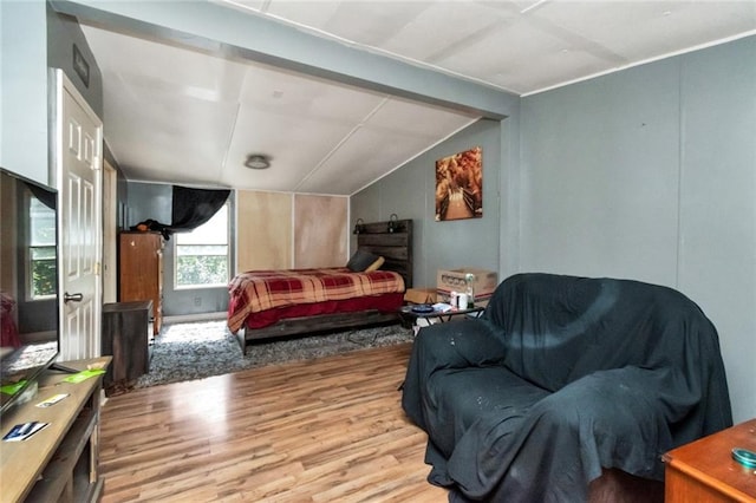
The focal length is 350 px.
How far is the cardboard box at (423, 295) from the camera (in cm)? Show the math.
Opposite edges: (404, 296), (437, 296)
True span ≈ 39.4 cm
Span in the image = 437 - 404 = 33 px
Distance = focal length * true span / span in the image = 350 * 39.4 / 33 = 417.9 cm
